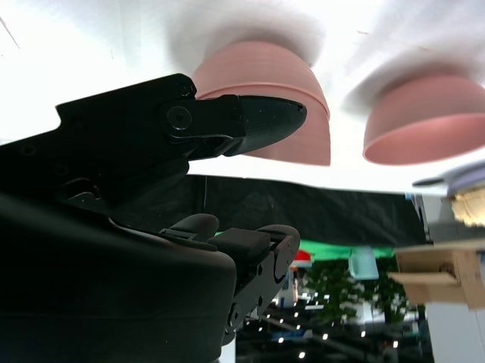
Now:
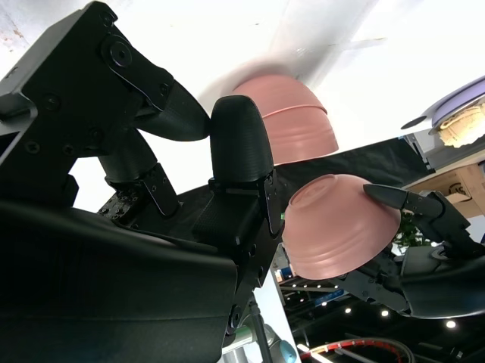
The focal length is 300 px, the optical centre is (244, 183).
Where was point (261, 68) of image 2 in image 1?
[260, 34]
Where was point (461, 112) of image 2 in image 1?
[483, 187]
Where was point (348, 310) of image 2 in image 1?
[302, 355]
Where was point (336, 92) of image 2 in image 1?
[351, 110]
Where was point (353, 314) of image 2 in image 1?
[305, 360]
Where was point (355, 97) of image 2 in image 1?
hidden
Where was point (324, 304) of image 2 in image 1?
[281, 341]
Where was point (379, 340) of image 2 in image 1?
out of view
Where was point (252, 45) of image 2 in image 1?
out of view
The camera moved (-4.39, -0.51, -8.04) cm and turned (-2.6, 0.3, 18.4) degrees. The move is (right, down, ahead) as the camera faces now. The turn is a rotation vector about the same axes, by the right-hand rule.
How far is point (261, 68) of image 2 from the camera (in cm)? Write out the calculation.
Same point in image 1: (260, 34)
Lens distortion: small
Corrected for the turn = (260, 34) rotated by (2.6, -0.3, -18.4) degrees = (208, 20)
Disparity in x = 208 − 261 = -53 px
Pixels from centre = 208 − 244 = -36 px
Depth = (focal length × move right − pixels from centre × move ahead) ÷ disparity = (300 × (-4.39) − (-36) × (-8.04)) ÷ (-53) = (-1317 − 289.44) ÷ (-53) = -1606.44 ÷ (-53) = 30.3 cm
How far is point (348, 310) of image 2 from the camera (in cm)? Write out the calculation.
Same point in image 1: (302, 355)
Lens distortion: small
Corrected for the turn = (302, 355) rotated by (2.6, -0.3, -18.4) degrees = (347, 311)
Disparity in x = 347 − 348 = -1 px, too small to triangulate
Estimated depth ≈ 528.9 cm
